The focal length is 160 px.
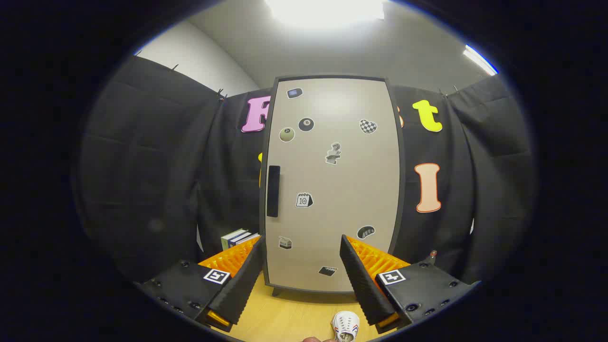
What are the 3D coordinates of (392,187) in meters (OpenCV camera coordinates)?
(0.212, 0.031, 0.350)

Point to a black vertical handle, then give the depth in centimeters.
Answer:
[272,191], 37.5 centimeters

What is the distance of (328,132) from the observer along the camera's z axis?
0.386m

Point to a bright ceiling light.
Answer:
(325, 10)

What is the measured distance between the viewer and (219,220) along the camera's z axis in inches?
34.28

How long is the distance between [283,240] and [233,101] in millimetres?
1190

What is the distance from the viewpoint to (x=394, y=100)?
14.22 inches

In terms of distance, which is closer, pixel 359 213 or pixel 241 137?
pixel 359 213

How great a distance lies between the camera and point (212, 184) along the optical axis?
2.988 feet

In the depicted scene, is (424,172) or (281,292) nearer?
(281,292)

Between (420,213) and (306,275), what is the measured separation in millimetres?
766

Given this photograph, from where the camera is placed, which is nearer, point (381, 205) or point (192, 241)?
point (381, 205)

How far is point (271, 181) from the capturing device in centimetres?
37.6

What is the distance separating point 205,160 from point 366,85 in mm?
1090

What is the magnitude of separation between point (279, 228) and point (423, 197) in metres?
0.828

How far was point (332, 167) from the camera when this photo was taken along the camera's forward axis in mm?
379

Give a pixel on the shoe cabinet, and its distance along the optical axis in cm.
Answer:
(332, 185), 37.8 cm

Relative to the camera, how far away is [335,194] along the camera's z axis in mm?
376

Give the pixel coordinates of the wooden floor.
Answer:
[289, 316]

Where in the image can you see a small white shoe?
(345, 326)

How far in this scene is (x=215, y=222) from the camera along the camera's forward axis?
87.5cm

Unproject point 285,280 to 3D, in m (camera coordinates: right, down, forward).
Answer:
(-0.073, 0.396, 0.408)
